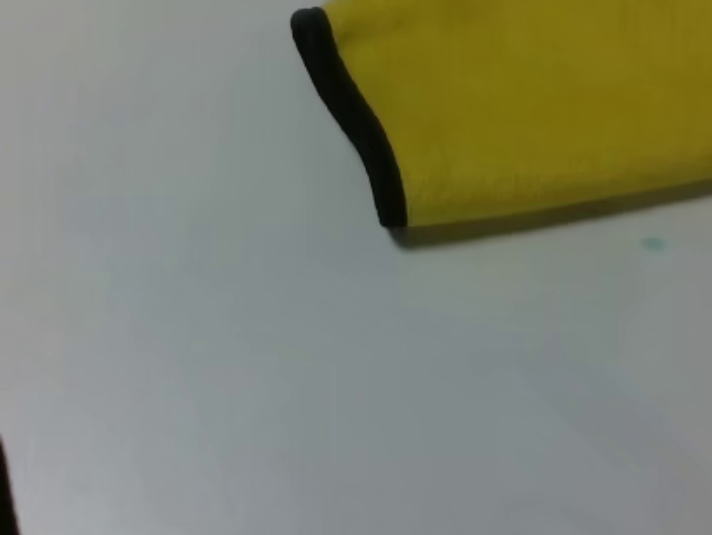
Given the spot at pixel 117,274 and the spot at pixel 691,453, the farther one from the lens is the spot at pixel 117,274.
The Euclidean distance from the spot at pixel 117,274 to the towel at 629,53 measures 20cm.
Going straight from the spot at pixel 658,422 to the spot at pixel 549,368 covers 4cm.
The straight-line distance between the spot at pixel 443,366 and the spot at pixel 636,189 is 9cm.
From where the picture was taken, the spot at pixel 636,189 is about 37cm away.
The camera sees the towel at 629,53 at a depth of 38cm.
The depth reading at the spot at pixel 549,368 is 36cm.
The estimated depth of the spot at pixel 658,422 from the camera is 35cm.
